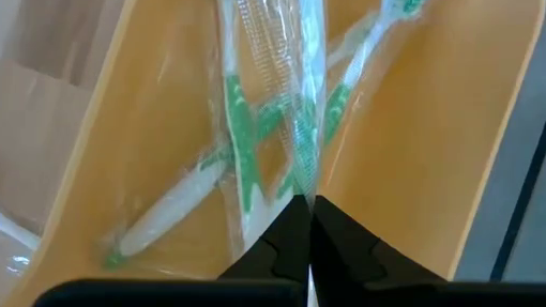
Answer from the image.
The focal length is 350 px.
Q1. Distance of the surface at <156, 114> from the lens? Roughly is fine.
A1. 16cm

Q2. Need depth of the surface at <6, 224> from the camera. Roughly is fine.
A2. 15cm

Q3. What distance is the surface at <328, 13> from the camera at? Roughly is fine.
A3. 17cm

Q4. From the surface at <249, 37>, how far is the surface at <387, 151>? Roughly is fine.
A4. 8cm

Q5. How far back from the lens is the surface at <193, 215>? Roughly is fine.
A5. 17cm

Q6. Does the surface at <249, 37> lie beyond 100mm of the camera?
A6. Yes

